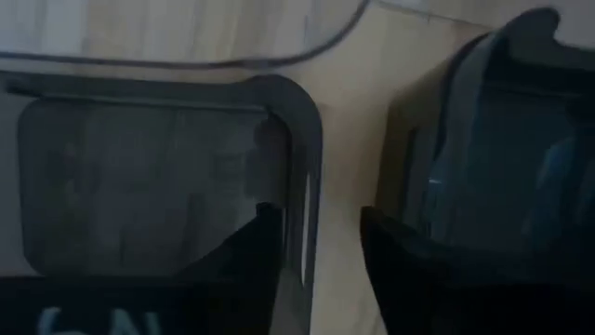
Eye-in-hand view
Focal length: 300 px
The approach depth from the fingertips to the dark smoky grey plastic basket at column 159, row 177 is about 51 mm.
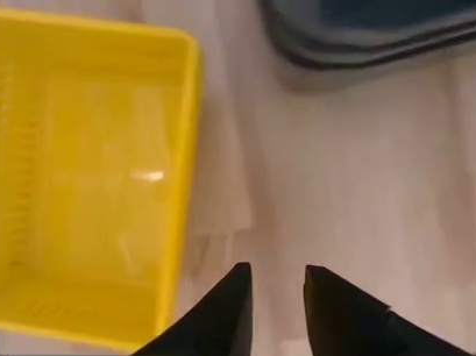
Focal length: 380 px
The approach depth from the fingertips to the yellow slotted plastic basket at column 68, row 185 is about 139 mm.
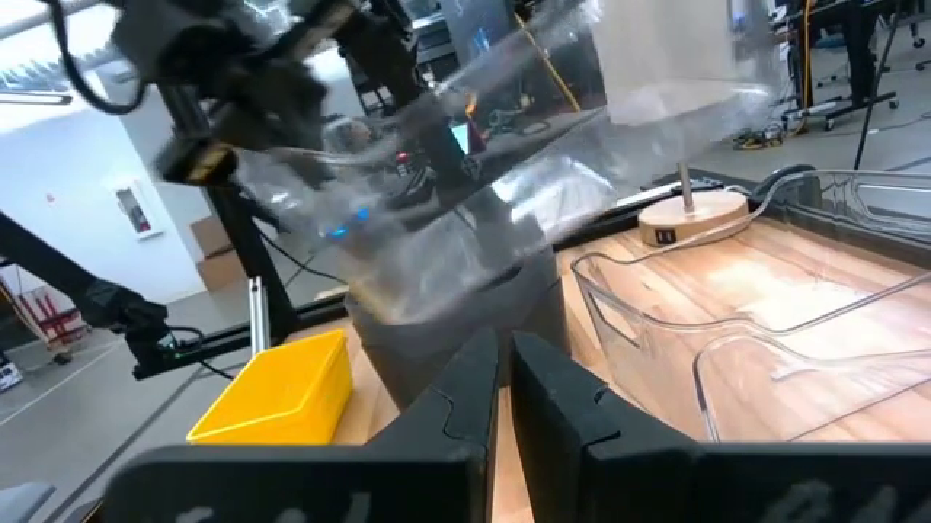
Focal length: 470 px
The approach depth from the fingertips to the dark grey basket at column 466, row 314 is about 280 mm.
